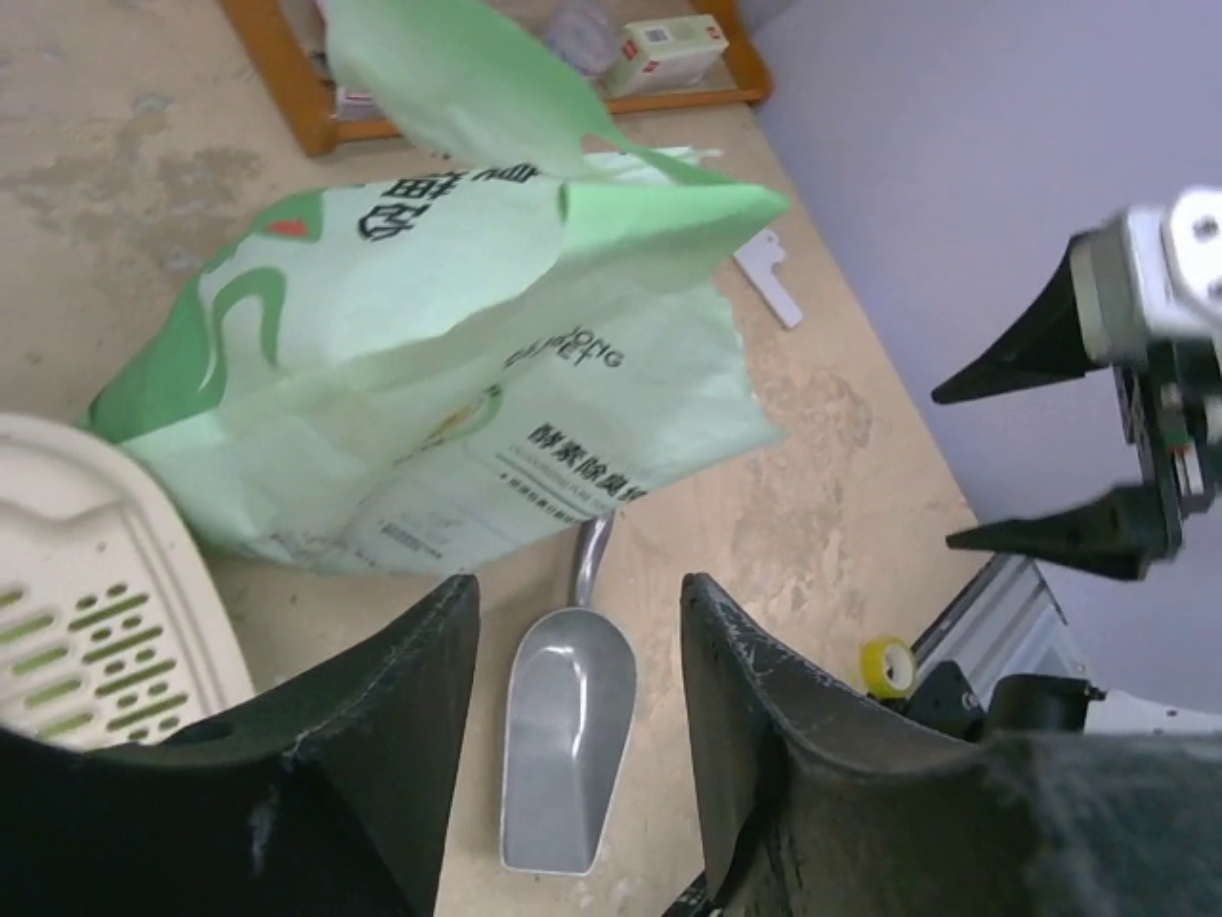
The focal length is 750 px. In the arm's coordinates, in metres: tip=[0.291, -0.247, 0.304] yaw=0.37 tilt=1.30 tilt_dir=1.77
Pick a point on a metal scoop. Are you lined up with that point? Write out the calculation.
Metal scoop: at (575, 663)
Where the gripper would land if lowered vertically: (305, 717)
Offset right in the image ≈ 0.154 m
Offset up in the image ≈ 0.039 m
Image right, in the arm's axes = (cos(yaw), sin(yaw)) = (cos(0.37), sin(0.37)) = (0.932, 0.362)
Image up, in the arm's axes = (-sin(yaw), cos(yaw)) = (-0.362, 0.932)
Move = offset right × image right + offset up × image up = 0.154 × (0.932, 0.362) + 0.039 × (-0.362, 0.932) = (0.129, 0.092) m
New position = tip + move = (0.291, -0.247) + (0.129, 0.092) = (0.420, -0.155) m
Distance to move = √(0.129² + 0.092²) = 0.158 m
Lined up (within 0.02 m)? 0.158 ≥ 0.02, so no
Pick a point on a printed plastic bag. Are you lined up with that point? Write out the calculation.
Printed plastic bag: at (430, 371)
Where the gripper would land if lowered vertically: (305, 717)
Offset right in the image ≈ -0.020 m (as if seen from straight overhead; perspective puts the point's pixel right of the landing spot)
Offset up in the image ≈ 0.072 m
Image right, in the arm's axes = (cos(yaw), sin(yaw)) = (cos(0.37), sin(0.37)) = (0.932, 0.362)
Image up, in the arm's axes = (-sin(yaw), cos(yaw)) = (-0.362, 0.932)
Move = offset right × image right + offset up × image up = -0.020 × (0.932, 0.362) + 0.072 × (-0.362, 0.932) = (-0.045, 0.060) m
New position = tip + move = (0.291, -0.247) + (-0.045, 0.060) = (0.246, -0.187) m
Distance to move = √((-0.045)² + 0.060²) = 0.075 m
Lined up (within 0.02 m)? 0.075 ≥ 0.02, so no
